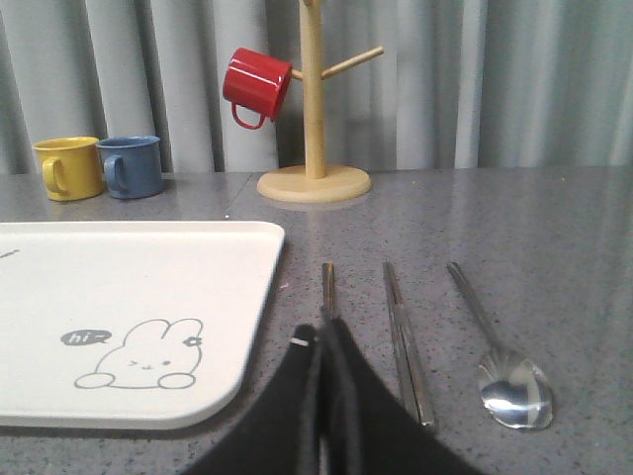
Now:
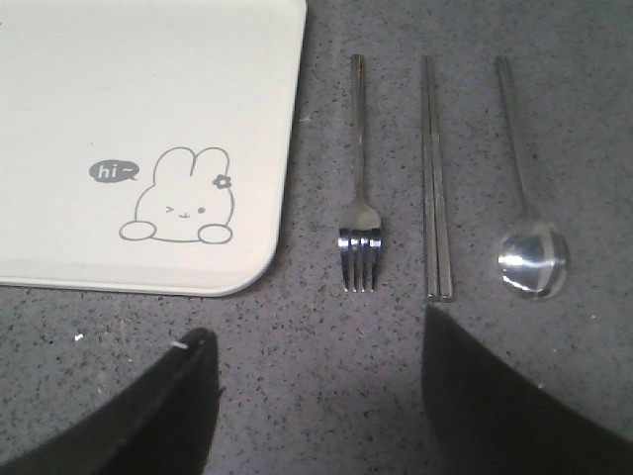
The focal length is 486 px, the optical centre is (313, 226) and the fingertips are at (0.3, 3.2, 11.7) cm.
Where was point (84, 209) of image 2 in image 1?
[45, 365]
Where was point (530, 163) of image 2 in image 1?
[494, 325]
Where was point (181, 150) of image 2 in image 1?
[157, 321]
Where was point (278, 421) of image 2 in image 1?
out of view
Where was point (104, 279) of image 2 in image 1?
[43, 421]
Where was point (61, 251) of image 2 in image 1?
[7, 399]
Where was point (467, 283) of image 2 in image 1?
[450, 417]
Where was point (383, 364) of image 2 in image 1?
out of view
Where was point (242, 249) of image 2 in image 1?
[203, 391]
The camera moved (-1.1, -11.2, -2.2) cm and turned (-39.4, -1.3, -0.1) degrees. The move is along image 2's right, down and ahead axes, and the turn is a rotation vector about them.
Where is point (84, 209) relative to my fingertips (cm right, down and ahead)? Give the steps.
In image 1: (45, 365)
Lens distortion: small
Without the rotation = (45, 365) rotated by (39.4, 1.3, 0.1) degrees = (47, 15)
Parallax in y = 15 - 209 = -194 px
Pixels from centre = 15 - 226 = -211 px
Depth = (focal length * move down - pixels from centre * move ahead) / parallax = (486 * (-11.2) - (-211) * (-2.2)) / (-194) = (-5443.2 - 464.2) / (-194) = -5907.4 / (-194) = 30.5 cm
Right of the camera = (x - centre x) * depth / focal length = (84 - 313) * 30.5 / 486 = -14.4 cm
Down from the camera = (y - centre y) * depth / focal length = (209 - 226) * 30.5 / 486 = -1.1 cm
From the fingertips = (right, down, depth) - fingertips = (-14.4, -1.1, 30.5) - (0.3, 3.2, 11.7) = (-14.7, -4.3, 18.8) cm
Would closing now pinch that exact spot? no
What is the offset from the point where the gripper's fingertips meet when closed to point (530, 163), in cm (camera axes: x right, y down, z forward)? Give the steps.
In image 1: (494, 325)
Lens distortion: small
Without the rotation = (494, 325) rotated by (39.4, 1.3, 0.1) degrees = (528, -32)
Parallax in y = -32 - 163 = -195 px
Pixels from centre = -32 - 226 = -258 px
Depth = (focal length * move down - pixels from centre * move ahead) / parallax = (486 * (-11.2) - (-258) * (-2.2)) / (-195) = (-5443.2 - 567.6) / (-195) = -6010.8 / (-195) = 30.8 cm
Right of the camera: about 13.6 cm
Down from the camera: about -3.9 cm
From the fingertips = (right, down, depth) - fingertips = (13.6, -3.9, 30.8) - (0.3, 3.2, 11.7) = (13.3, -7.1, 19.1) cm
Would closing now pinch that exact spot? no
